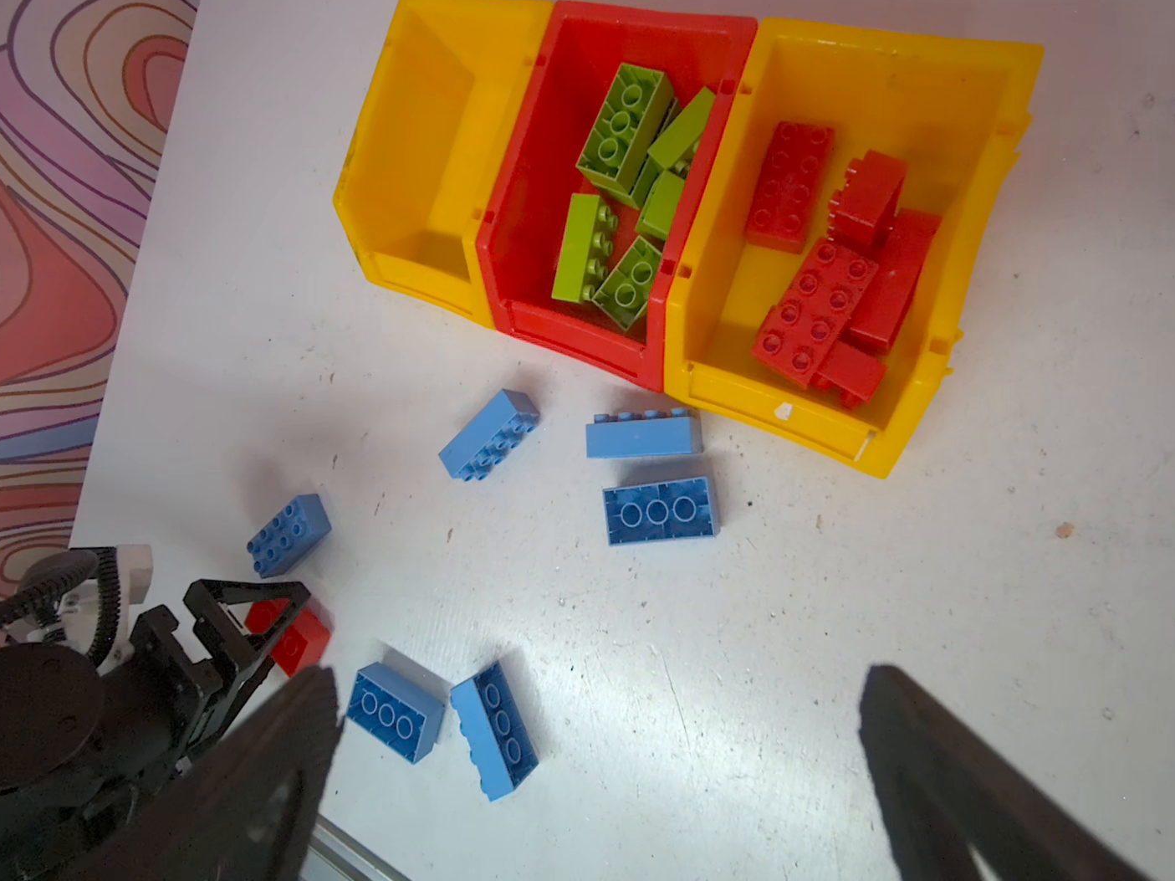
Please state which is bigger in real life, the yellow bin seen at [916, 98] or the light blue lego seen at [397, 711].

yellow bin

Relative to the light blue lego seen at [397, 711], is the yellow bin seen at [916, 98] on the left or the right in the image?

right

vertically in the picture, does the light blue lego seen at [397, 711] go down or up to reach the yellow bin seen at [916, 98]?

up

